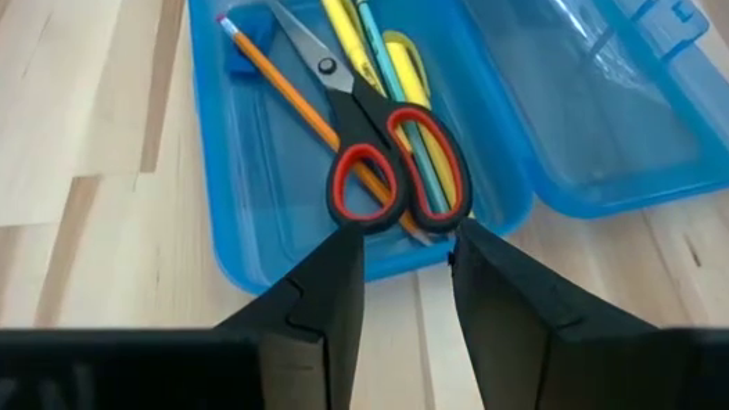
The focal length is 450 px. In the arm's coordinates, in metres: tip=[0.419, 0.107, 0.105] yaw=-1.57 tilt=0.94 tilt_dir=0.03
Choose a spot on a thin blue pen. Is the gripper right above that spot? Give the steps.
Thin blue pen: at (379, 50)
Going straight down, the gripper lands at: (395, 337)
Error right in the image: about -0.005 m
Error up in the image: about 0.163 m
Image right, in the arm's axes = (cos(yaw), sin(yaw)) = (cos(-1.57), sin(-1.57)) = (0.001, -1.000)
Image up, in the arm's axes = (-sin(yaw), cos(yaw)) = (1.000, 0.001)
Move = error right * image right + error up * image up = -0.005 * (0.001, -1.000) + 0.163 * (1.000, 0.001) = (0.163, 0.005) m
Goal = tip + move = (0.419, 0.107) + (0.163, 0.005) = (0.582, 0.112) m
Distance to move = sqrt(0.163^2 + 0.005^2) = 0.163 m
Lined up (within 0.02 m)? 0.163 >= 0.02, so no
